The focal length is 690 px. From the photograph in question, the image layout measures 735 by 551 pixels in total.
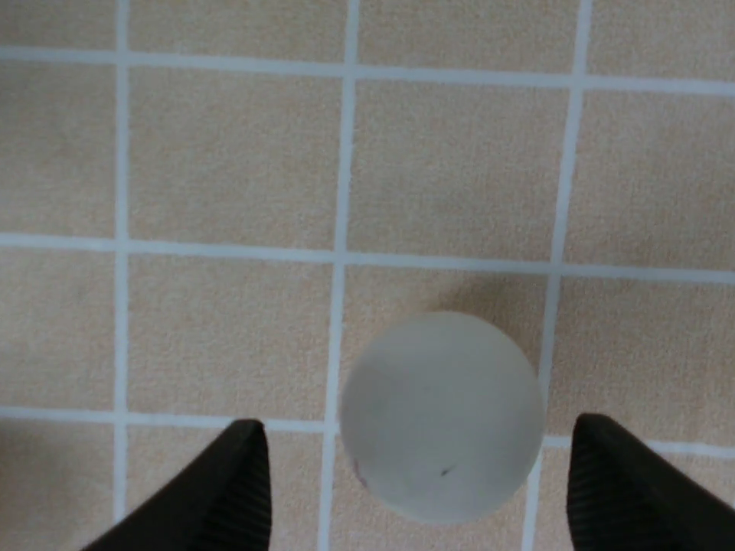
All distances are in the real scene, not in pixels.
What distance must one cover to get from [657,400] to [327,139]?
0.093 metres

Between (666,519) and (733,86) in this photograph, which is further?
(733,86)

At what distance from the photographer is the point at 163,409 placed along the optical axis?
15.9 centimetres

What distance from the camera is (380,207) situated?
150mm

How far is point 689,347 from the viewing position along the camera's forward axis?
0.152 m

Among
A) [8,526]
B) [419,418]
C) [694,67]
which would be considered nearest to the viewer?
[419,418]

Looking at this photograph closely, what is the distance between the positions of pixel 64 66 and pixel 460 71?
83 mm

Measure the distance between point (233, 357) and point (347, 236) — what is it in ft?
0.123

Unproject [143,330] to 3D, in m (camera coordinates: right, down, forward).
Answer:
(-0.050, 0.012, 0.156)

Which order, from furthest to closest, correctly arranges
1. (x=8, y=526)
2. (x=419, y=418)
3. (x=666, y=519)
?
(x=8, y=526)
(x=419, y=418)
(x=666, y=519)

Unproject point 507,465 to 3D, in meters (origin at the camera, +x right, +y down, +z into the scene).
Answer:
(0.025, 0.034, 0.122)

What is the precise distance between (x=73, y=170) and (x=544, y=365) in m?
0.111

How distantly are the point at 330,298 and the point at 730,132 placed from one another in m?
0.092

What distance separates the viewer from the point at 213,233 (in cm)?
15.3

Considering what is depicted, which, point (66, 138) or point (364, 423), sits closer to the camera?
point (364, 423)

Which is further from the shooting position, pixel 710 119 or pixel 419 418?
pixel 710 119

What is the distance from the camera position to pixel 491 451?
4.70 inches

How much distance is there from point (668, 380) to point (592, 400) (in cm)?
1.7

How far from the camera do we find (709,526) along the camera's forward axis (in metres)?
0.078

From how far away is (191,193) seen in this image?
0.152 m

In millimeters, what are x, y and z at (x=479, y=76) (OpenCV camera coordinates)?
(23, -42, 146)

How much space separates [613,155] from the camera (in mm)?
147

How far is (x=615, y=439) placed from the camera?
0.100 metres
